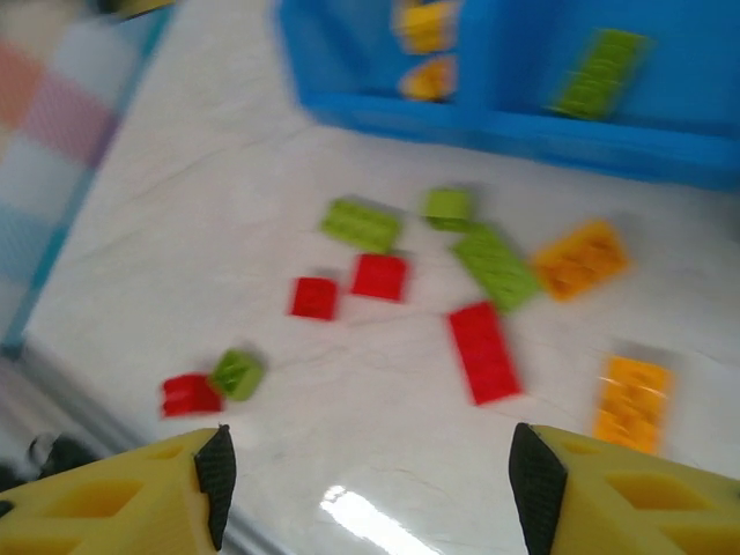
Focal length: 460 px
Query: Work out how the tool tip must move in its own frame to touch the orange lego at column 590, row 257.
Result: right 13.3 cm / down 3.5 cm / forward 18.2 cm
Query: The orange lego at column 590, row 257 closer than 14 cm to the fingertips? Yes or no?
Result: no
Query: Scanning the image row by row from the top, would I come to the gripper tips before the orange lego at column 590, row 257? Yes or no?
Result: no
